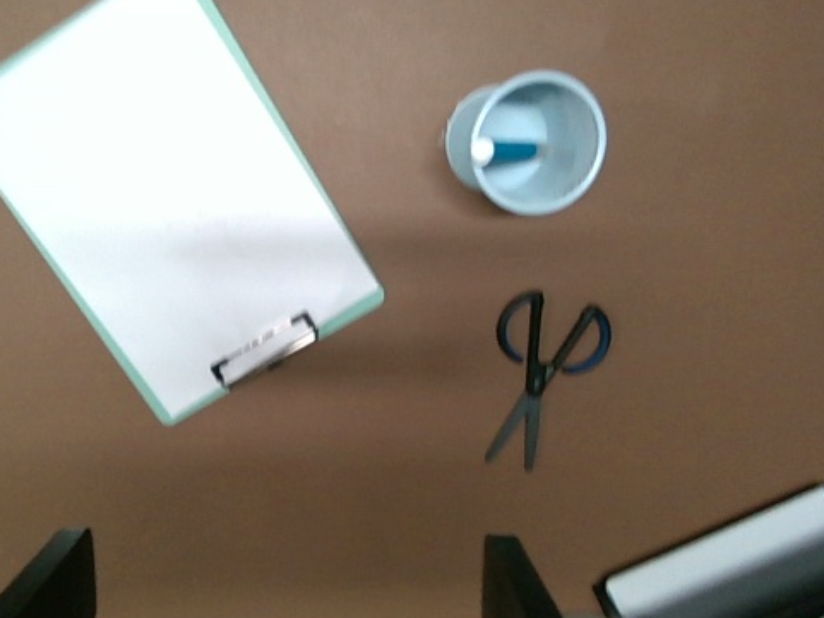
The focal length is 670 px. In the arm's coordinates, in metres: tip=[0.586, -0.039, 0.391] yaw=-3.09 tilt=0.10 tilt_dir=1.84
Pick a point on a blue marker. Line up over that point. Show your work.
Blue marker: at (516, 153)
Where the gripper would land: (309, 279)
Gap right in the image ≈ 0.159 m
Gap up in the image ≈ 0.099 m
Image right, in the arm's axes = (cos(yaw), sin(yaw)) = (cos(-3.09), sin(-3.09)) = (-0.999, -0.052)
Image up, in the arm's axes = (-sin(yaw), cos(yaw)) = (0.052, -0.999)
Move = gap right × image right + gap up × image up = 0.159 × (-0.999, -0.052) + 0.099 × (0.052, -0.999) = (-0.154, -0.107) m
New position = tip + move = (0.586, -0.039) + (-0.154, -0.107) = (0.432, -0.146) m
Distance to move = √((-0.154)² + (-0.107)²) = 0.188 m
Lined up to begin with (within 0.02 m)? 0.188 ≥ 0.02, so no
